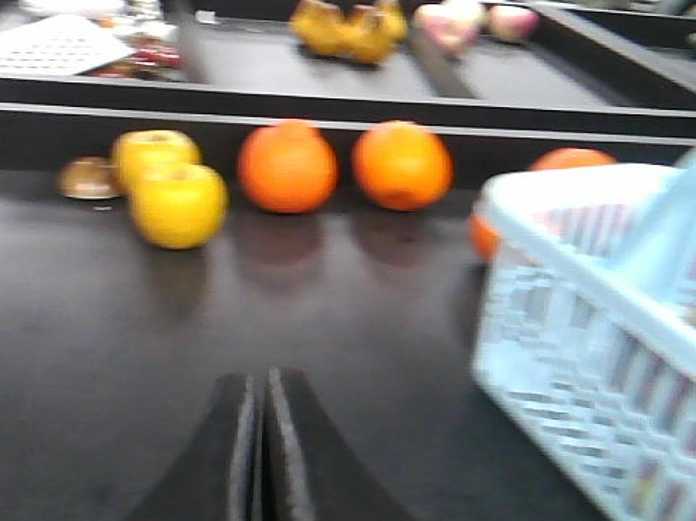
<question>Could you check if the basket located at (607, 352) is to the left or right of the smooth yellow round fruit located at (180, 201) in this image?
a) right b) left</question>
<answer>a</answer>
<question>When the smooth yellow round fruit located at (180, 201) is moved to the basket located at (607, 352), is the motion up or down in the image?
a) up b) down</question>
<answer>b</answer>
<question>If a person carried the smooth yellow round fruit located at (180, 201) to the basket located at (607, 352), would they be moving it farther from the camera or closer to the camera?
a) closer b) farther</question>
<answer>a</answer>
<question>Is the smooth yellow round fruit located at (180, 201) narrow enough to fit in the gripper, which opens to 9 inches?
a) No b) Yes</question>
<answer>b</answer>
